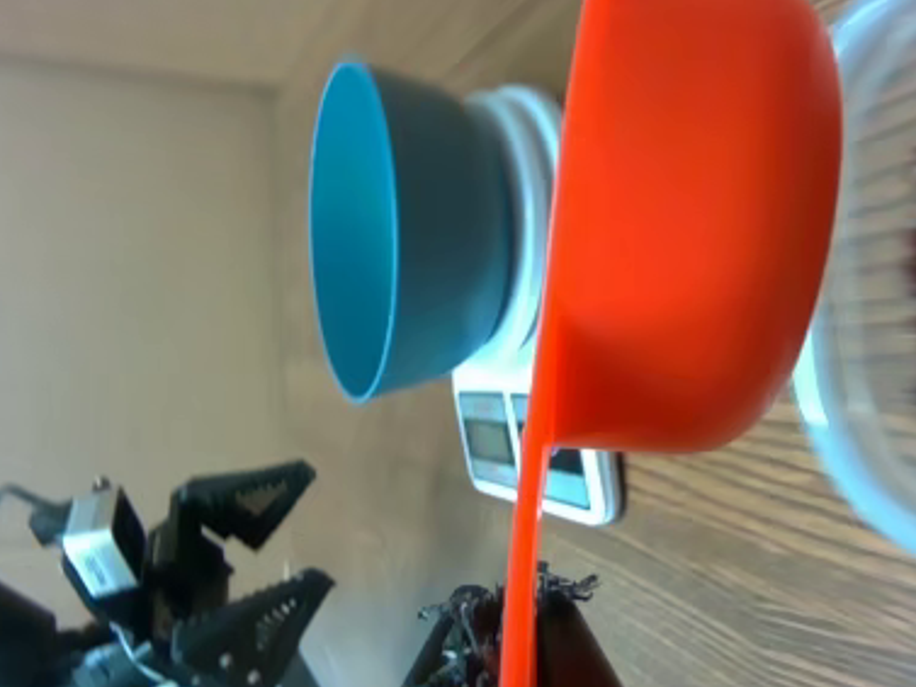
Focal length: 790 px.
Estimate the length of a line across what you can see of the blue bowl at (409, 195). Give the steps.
True size: about 13.6 cm
Edges: (410, 81), (410, 384)
Size in pixels = 384 - 81 = 303 px
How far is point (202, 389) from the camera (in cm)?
106.6
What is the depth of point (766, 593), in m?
0.286
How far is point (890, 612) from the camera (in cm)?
23.8
